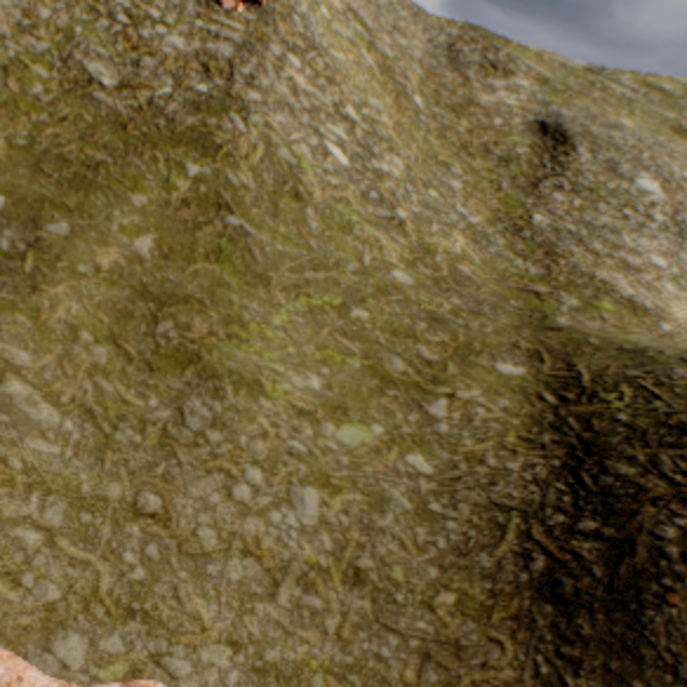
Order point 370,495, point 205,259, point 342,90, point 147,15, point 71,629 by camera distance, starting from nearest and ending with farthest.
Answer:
point 71,629
point 370,495
point 205,259
point 147,15
point 342,90

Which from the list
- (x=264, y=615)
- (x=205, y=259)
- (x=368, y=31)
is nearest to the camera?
(x=264, y=615)

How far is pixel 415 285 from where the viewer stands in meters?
36.3

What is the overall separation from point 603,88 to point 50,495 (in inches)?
2596

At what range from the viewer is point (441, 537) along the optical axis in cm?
2448

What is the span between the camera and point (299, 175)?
37074 millimetres

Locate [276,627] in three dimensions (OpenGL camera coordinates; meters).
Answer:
(-1.80, -7.94, -20.22)

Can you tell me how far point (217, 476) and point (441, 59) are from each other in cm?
4767

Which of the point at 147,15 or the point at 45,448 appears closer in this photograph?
the point at 45,448

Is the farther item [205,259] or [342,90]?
[342,90]

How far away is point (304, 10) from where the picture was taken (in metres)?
48.0

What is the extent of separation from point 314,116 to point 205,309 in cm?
1697

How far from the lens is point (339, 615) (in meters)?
21.3

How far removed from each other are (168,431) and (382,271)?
50.5 feet

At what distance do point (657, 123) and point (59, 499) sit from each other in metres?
66.8

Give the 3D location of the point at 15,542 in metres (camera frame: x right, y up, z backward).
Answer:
(-8.67, -5.19, -18.28)

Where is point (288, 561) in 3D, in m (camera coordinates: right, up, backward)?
(-1.61, -6.48, -21.86)

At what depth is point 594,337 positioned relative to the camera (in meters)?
35.2

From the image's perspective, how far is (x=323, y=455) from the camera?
25.3 m

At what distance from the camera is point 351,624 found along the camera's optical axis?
69.5ft

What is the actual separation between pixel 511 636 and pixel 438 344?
13.4 metres

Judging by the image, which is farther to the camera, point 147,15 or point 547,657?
point 147,15

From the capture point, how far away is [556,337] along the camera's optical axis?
116 feet
